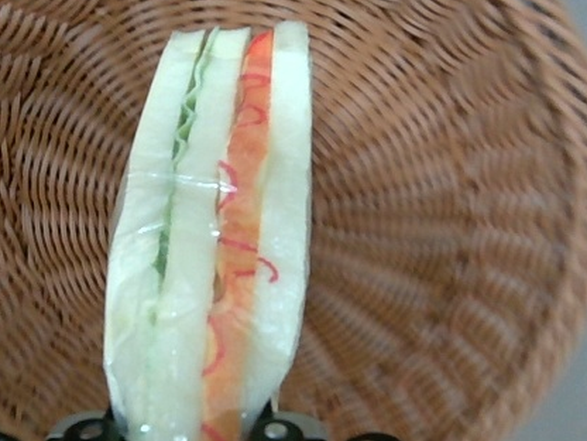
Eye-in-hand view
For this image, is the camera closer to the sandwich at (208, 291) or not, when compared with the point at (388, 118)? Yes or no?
yes
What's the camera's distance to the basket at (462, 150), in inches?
9.9 inches
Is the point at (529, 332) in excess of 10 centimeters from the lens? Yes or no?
yes
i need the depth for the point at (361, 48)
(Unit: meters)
0.238 meters
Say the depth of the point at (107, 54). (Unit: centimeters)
23.7 centimeters
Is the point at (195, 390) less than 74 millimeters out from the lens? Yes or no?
no
